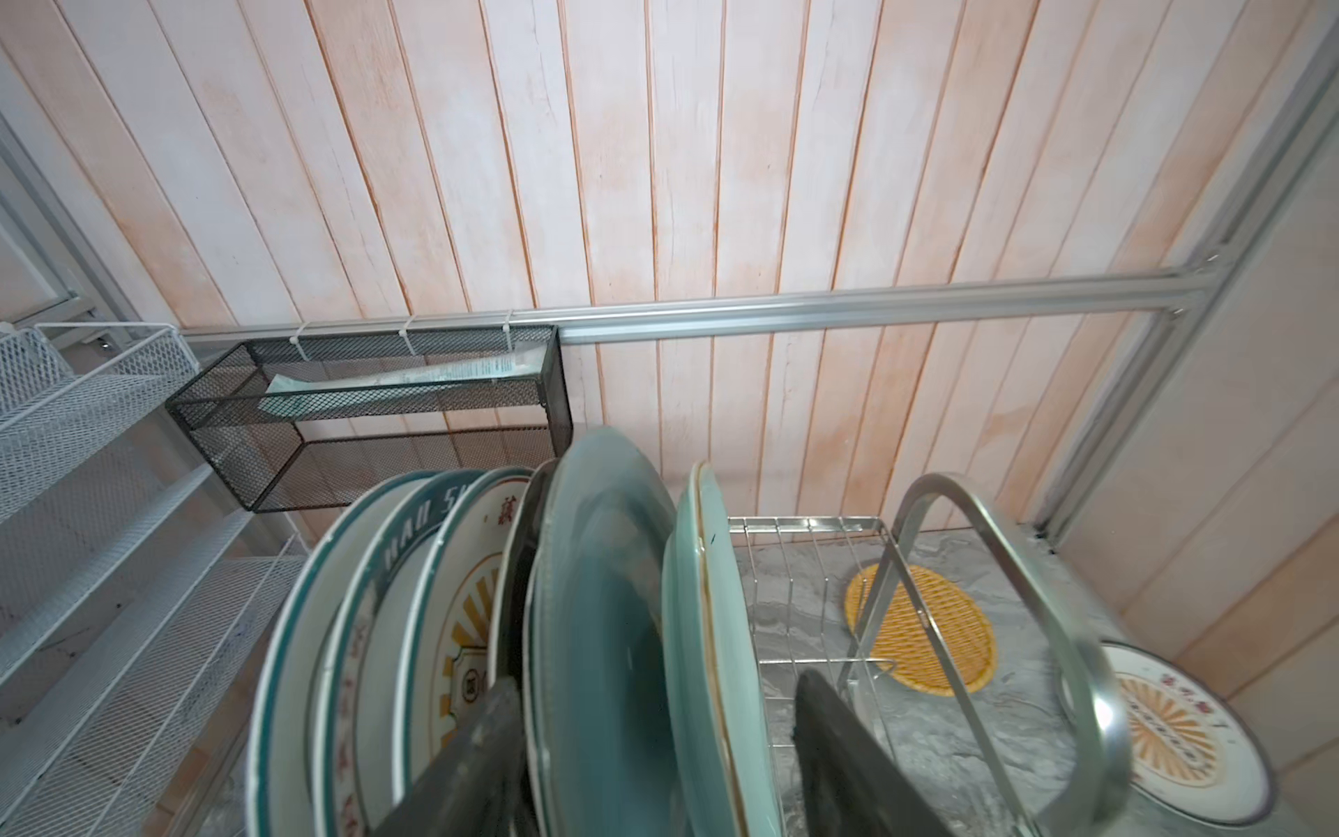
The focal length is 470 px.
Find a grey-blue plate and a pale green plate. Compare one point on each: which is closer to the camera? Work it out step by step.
Grey-blue plate: pixel (601, 580), depth ≈ 18.8 cm
Pale green plate: pixel (706, 653), depth ≈ 14.7 cm
Comparison: 14.7 < 18.8
Closer: pale green plate
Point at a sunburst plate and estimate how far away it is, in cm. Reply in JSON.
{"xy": [465, 622], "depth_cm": 18.4}
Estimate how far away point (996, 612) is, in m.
0.647
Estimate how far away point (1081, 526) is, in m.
0.734
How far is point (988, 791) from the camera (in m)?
0.493
